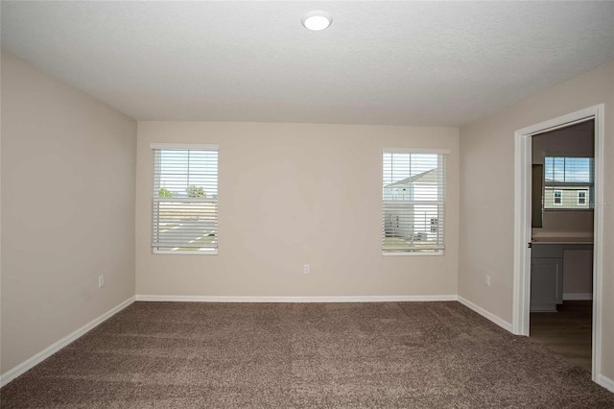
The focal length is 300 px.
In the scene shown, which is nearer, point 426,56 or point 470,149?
point 426,56

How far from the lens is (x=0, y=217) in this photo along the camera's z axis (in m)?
2.17

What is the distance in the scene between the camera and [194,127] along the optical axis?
411 cm

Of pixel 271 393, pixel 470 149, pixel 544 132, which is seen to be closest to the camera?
pixel 271 393

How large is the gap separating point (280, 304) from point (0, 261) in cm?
280

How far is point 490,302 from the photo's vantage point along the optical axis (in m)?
3.58

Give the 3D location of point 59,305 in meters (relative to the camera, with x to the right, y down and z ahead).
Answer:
(-2.29, 0.94, 2.75)

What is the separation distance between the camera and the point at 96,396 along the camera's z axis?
2096 millimetres

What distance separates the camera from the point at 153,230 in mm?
4125

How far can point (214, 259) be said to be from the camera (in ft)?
13.5

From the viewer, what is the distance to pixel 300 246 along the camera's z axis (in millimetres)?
4172

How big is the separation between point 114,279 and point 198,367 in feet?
6.25

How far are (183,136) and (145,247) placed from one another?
161 centimetres

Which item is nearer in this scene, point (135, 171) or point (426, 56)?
point (426, 56)

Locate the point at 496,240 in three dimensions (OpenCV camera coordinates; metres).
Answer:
(2.24, 0.43, 3.52)

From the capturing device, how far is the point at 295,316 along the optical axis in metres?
3.61

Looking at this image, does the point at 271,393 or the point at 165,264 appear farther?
the point at 165,264

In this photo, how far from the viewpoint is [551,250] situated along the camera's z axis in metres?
3.88

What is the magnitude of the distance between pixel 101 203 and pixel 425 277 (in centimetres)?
427

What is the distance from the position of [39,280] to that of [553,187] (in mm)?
6276

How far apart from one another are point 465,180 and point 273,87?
295cm

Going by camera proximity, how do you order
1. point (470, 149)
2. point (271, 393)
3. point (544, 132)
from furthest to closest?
point (470, 149)
point (544, 132)
point (271, 393)

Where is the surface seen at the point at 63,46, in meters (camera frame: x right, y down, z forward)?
(-1.75, -1.14, 2.14)
